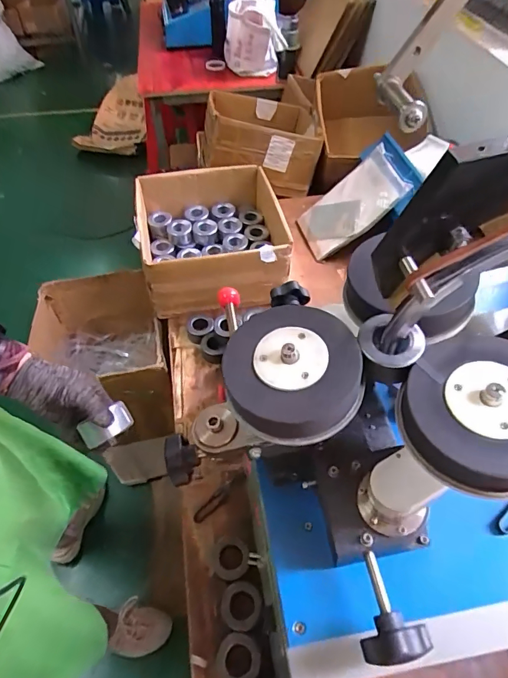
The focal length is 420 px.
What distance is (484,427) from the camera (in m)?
0.343

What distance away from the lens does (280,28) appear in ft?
5.195

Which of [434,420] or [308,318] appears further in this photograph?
[308,318]

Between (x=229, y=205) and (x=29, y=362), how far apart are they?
2.371ft

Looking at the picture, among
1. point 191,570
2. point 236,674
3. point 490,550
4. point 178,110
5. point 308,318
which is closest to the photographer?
point 308,318

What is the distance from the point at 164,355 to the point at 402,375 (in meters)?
0.633

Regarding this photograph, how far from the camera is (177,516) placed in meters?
1.324

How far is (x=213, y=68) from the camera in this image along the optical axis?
67.25 inches

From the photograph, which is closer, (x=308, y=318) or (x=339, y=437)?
(x=308, y=318)

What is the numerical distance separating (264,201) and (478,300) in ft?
1.835

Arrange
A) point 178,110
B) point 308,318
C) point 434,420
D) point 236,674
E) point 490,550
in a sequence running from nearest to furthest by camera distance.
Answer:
point 434,420, point 308,318, point 490,550, point 236,674, point 178,110

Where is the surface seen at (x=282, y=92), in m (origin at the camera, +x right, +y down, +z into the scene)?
(0.105, -0.907, 1.552)

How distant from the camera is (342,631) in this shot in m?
0.456

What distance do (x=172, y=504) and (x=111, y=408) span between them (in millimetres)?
930

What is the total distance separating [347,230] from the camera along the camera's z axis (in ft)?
3.458

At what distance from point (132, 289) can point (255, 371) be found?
2.597 ft

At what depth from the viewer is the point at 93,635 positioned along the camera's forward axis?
0.701 meters

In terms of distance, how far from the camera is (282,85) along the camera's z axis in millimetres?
1583

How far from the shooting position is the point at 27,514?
0.538 metres

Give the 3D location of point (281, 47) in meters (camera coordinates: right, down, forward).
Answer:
(0.106, -1.128, 1.630)

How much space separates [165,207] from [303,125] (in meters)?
0.541

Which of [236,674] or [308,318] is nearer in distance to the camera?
[308,318]

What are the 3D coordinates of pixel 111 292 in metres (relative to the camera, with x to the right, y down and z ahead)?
(-0.373, -0.121, 1.104)
